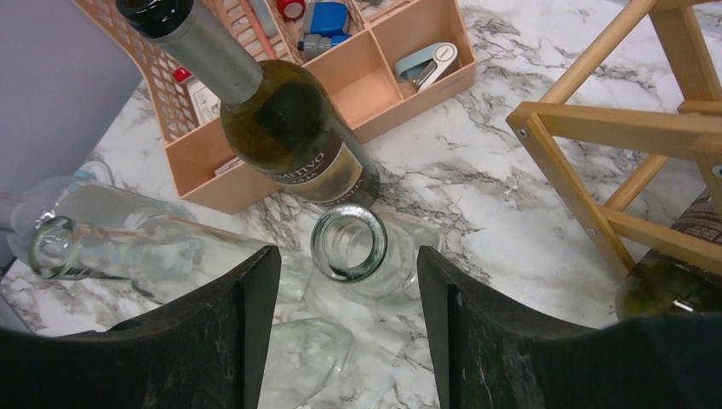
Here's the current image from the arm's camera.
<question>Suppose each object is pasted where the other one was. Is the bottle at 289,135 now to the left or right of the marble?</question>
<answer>right</answer>
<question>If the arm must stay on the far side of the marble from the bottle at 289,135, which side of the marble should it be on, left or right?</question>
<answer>right</answer>
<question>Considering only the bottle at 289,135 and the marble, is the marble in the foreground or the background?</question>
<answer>the background</answer>
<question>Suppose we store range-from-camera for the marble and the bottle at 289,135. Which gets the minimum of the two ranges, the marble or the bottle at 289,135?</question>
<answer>the bottle</answer>
